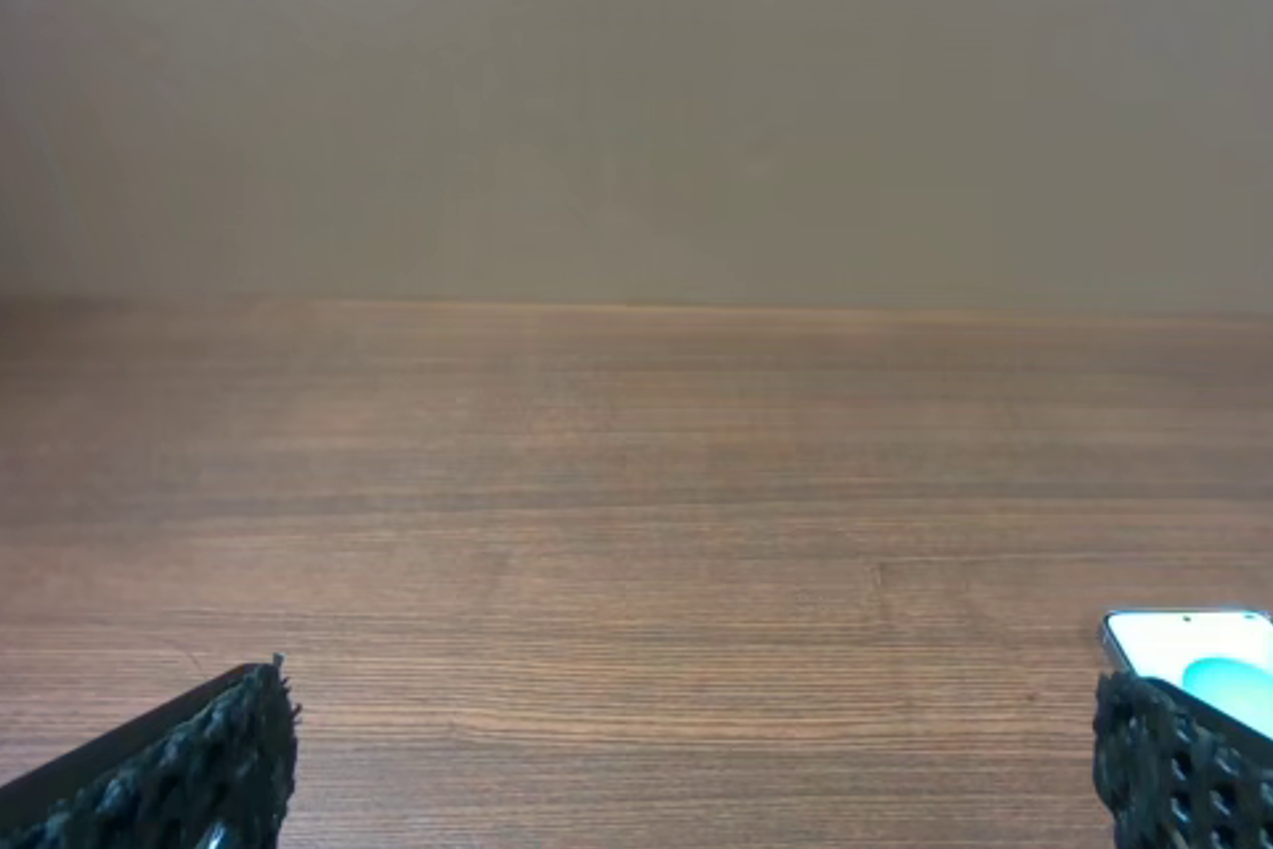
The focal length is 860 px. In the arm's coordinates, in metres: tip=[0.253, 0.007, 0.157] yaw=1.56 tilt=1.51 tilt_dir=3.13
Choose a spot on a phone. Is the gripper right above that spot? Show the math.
Phone: at (1221, 651)
Where the gripper would land: below the picture
Gap right in the picture: about 0.201 m
Gap up in the picture: about 0.175 m
Picture right, in the arm's axes = (cos(yaw), sin(yaw)) = (cos(1.56), sin(1.56)) = (0.011, 1.000)
Picture up, in the arm's axes = (-sin(yaw), cos(yaw)) = (-1.000, 0.011)
Move = gap right * picture right + gap up * picture up = 0.201 * (0.011, 1.000) + 0.175 * (-1.000, 0.011) = (-0.173, 0.203) m
New position = tip + move = (0.253, 0.007) + (-0.173, 0.203) = (0.080, 0.210) m
Length of the move = sqrt((-0.173)^2 + 0.203^2) = 0.267 m
Lined up (within 0.02 m)? 0.267 >= 0.02, so no
